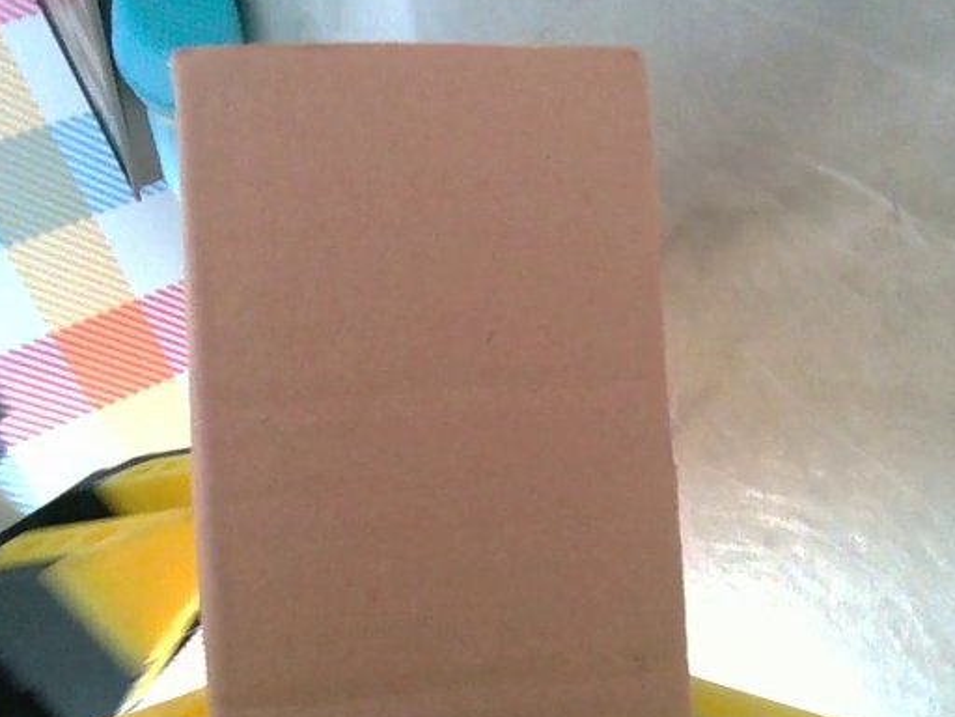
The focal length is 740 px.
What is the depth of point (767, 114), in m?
0.094
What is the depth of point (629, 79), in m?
0.067
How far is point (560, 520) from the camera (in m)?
0.066
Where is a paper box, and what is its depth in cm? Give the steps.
Location: (435, 478)
Opposite edges: (197, 477), (670, 448)
Apparent size = sqrt((670 - 197)**2 + (477 - 448)**2) = 474 px
True size ~ 4.2 cm
Distance = focal length * true size / apparent size = 740 * 4.2 / 474 = 6.6 cm
